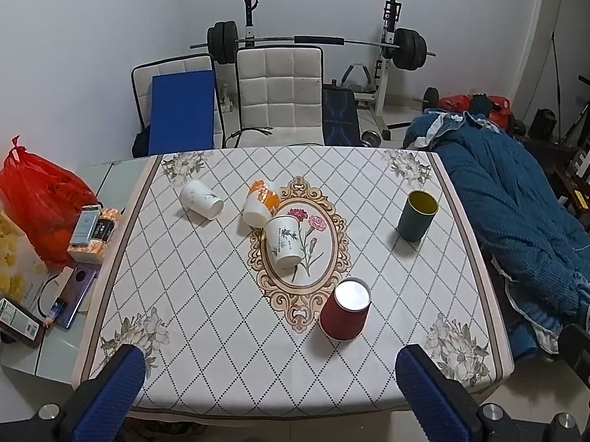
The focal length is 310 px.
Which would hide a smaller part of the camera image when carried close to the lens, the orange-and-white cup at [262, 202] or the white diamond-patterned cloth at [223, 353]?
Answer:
the orange-and-white cup
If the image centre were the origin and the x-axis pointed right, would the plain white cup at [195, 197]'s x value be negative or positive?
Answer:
negative
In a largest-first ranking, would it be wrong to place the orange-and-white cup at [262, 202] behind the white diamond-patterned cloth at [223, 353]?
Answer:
no
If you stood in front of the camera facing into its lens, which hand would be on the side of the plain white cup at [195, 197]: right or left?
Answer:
right
